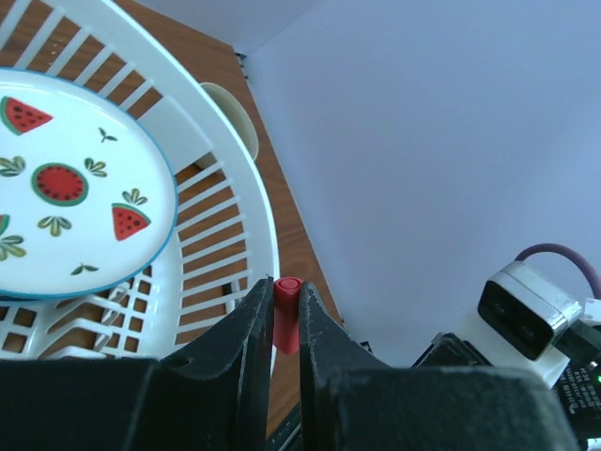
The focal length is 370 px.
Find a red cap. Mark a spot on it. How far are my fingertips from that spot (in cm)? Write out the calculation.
Where the fingertips would meet: at (286, 289), depth ≈ 14.8 cm
Red cap: at (286, 287), depth ≈ 14.1 cm
Ahead = object depth − fingertip depth = 14.1 − 14.8 = -0.7 cm
Right of the fingertips ≈ 0.1 cm
Down from the fingertips ≈ -0.2 cm
Distance = √(ahead² + right² + down²) = √((-0.7)² + 0.1² + (-0.2)²) = 0.7 cm
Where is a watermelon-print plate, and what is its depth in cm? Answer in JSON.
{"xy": [88, 194], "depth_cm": 31.7}
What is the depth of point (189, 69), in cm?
65.2
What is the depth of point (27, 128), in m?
0.30
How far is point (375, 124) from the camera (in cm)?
76.5
